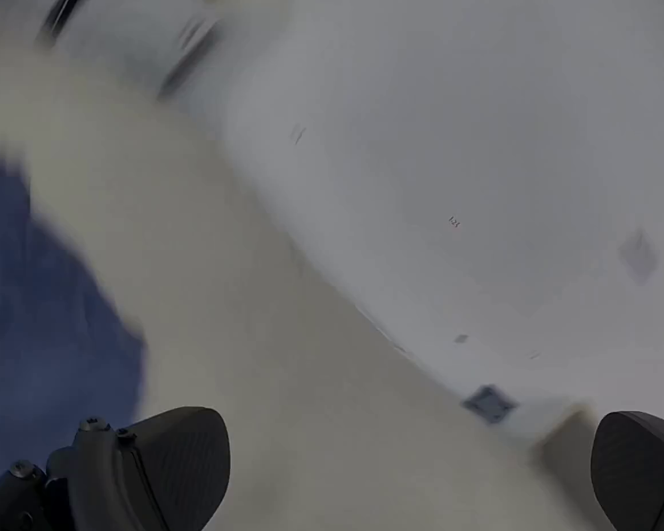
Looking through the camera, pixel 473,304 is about 109.4 cm away.
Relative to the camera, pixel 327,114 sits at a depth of 112.0 cm.
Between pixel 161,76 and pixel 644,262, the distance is 215.8 cm.
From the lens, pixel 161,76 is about 109.9 cm away.
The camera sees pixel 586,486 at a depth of 64.3 cm.
